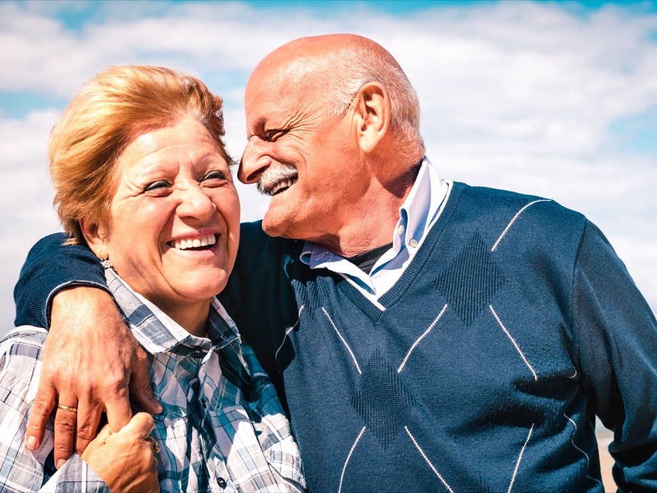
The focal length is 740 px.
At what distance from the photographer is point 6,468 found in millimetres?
2181

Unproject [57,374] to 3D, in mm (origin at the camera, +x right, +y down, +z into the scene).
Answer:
(-815, 383, 2229)

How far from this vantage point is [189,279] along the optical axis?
2.62 m

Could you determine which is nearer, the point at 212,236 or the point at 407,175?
the point at 212,236

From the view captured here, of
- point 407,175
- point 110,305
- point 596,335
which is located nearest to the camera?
point 110,305

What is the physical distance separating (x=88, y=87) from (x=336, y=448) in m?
1.60

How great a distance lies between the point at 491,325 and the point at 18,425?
5.58 ft

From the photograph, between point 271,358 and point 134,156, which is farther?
point 271,358

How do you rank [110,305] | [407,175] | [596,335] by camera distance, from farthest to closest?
1. [407,175]
2. [596,335]
3. [110,305]

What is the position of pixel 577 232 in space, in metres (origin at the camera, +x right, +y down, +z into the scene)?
(0.99, -0.05, 2.96)

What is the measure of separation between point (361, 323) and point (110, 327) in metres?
1.00

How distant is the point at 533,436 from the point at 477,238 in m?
0.79

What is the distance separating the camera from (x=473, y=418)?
2.77 meters

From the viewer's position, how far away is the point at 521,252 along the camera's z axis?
9.64ft

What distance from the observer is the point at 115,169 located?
8.49ft

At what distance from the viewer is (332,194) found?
3.29 m

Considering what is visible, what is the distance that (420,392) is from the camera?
279 cm

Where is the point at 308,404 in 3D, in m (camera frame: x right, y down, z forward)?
(-0.08, 0.62, 2.89)

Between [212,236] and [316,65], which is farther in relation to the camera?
[316,65]

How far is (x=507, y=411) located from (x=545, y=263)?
596 mm

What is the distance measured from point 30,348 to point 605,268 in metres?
2.16

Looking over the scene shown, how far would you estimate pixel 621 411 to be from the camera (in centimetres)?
312

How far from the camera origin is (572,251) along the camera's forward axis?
2.92 meters
